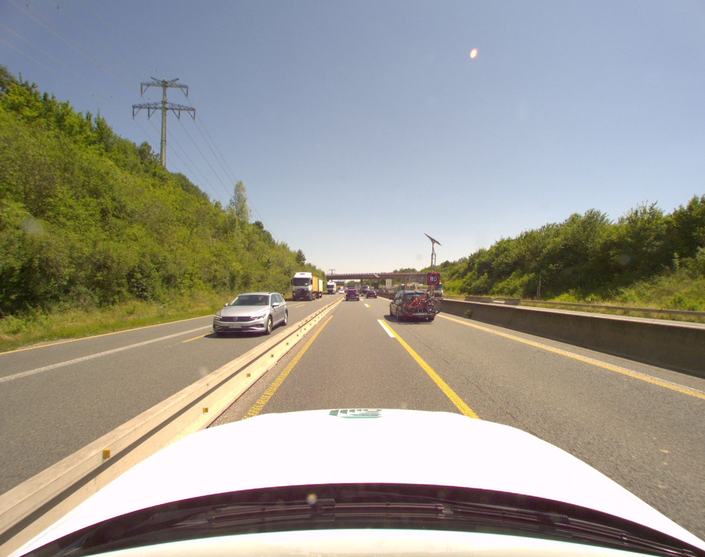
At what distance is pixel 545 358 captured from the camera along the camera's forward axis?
687cm

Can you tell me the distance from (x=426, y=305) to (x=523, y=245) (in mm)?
60071

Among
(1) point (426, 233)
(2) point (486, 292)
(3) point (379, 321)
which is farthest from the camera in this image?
(2) point (486, 292)

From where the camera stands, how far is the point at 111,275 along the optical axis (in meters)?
17.5

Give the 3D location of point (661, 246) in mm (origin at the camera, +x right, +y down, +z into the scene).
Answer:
(33738, -3427, 35499)

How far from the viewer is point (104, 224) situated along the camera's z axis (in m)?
19.2

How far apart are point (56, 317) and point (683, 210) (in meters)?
52.4

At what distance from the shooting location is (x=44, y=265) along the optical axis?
12.1 m

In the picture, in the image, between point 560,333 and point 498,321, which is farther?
point 498,321

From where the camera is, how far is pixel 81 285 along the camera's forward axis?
49.4 feet

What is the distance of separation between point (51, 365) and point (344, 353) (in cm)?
611

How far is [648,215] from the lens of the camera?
119 feet

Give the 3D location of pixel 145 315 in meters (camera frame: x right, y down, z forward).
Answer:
(-10.17, 1.80, 15.82)

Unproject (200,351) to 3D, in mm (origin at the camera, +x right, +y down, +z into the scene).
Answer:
(-3768, 1791, 7986)

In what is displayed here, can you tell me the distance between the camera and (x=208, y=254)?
1215 inches

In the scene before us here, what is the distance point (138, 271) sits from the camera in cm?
1738

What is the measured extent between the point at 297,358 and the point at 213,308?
776 inches

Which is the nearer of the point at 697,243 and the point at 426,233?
the point at 426,233

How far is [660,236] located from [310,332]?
43.7 metres

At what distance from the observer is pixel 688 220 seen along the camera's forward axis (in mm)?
34107

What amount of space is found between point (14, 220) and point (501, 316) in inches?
806

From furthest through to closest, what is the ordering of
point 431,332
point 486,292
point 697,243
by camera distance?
1. point 486,292
2. point 697,243
3. point 431,332
